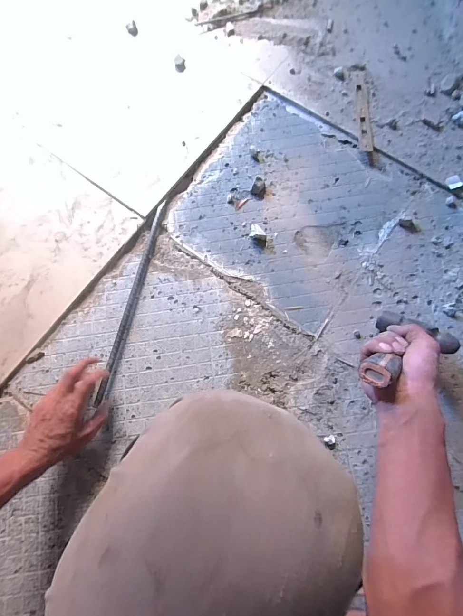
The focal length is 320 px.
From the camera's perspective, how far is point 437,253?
1.920 ft

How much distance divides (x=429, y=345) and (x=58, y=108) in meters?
0.832

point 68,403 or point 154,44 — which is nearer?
point 68,403

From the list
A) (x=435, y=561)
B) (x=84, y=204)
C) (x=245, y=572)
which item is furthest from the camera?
(x=84, y=204)

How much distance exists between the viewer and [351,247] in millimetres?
599

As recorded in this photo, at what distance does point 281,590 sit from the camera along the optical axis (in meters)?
0.114

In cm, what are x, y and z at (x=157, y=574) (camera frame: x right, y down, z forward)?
(-2.8, 10.1, 12.0)

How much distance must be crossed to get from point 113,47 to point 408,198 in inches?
28.54

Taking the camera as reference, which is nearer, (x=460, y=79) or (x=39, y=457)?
(x=39, y=457)

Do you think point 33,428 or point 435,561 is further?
point 33,428

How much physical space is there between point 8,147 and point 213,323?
568 millimetres

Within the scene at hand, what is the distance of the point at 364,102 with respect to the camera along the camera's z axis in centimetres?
65.5

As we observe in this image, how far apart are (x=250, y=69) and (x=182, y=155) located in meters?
0.257

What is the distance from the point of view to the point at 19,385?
55.6 cm

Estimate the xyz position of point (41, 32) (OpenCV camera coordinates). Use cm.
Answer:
(-44.3, -64.2, 73.8)

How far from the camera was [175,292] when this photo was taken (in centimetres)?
58.9

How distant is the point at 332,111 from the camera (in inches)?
25.92

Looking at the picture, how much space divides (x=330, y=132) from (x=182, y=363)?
55.2 centimetres

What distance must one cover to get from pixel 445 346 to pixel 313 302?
211 millimetres

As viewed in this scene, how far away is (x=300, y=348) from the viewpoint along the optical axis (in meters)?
0.559

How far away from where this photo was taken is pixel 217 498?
125 mm

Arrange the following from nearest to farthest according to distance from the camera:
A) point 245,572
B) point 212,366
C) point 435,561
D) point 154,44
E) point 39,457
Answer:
point 245,572 → point 435,561 → point 39,457 → point 212,366 → point 154,44

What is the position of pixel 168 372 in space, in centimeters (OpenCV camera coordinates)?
(-11.0, 11.4, 55.6)
